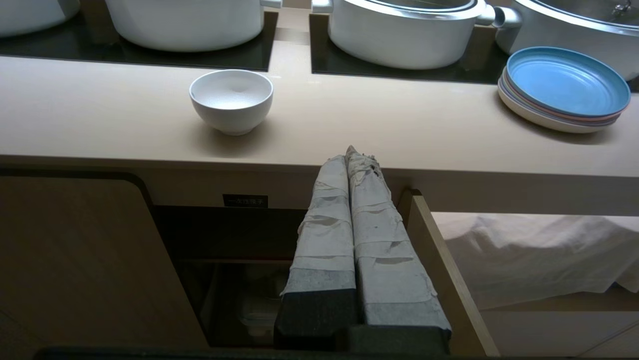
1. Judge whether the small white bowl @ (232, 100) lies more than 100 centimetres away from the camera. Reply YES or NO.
NO
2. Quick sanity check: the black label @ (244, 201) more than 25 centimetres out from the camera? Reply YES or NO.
YES
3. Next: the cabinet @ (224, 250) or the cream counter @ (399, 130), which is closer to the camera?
The cream counter
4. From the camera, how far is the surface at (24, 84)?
Around 53.1 centimetres
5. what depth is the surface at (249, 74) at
Around 49.3 centimetres
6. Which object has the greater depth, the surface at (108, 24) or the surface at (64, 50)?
The surface at (108, 24)
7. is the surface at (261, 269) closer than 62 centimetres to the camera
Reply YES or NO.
NO
